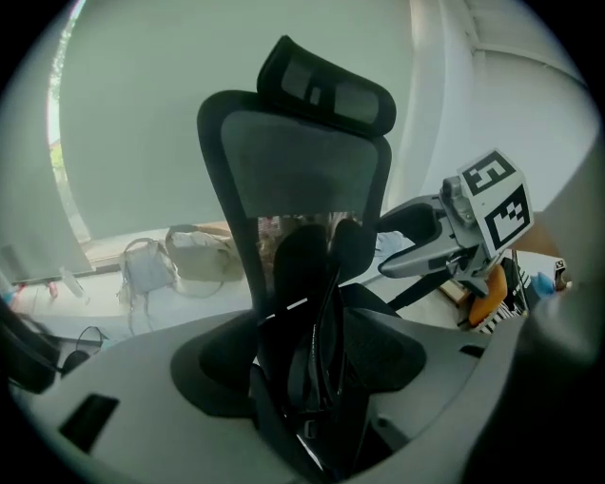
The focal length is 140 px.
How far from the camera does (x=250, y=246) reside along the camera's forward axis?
27.1cm

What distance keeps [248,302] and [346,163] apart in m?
0.66

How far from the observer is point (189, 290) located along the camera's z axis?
0.52m

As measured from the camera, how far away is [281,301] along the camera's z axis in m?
0.35

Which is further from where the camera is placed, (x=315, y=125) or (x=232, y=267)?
(x=232, y=267)

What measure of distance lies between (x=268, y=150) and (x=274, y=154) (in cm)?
1.4

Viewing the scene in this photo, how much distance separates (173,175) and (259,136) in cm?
42.3

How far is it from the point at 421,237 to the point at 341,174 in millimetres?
263

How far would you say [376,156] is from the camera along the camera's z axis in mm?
387

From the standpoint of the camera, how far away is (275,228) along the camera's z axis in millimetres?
301

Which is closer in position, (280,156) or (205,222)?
(280,156)

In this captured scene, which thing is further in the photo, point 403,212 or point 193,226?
point 193,226

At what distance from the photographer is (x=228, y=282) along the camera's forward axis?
23.32 inches

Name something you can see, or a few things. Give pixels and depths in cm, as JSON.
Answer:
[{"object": "chair", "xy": [293, 160], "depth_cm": 28.5}]

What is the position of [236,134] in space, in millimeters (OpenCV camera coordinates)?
(-116, -189, 205)

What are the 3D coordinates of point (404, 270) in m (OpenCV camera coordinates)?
(0.114, 0.032, 0.140)

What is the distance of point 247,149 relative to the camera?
22.9 centimetres

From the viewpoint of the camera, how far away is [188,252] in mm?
477
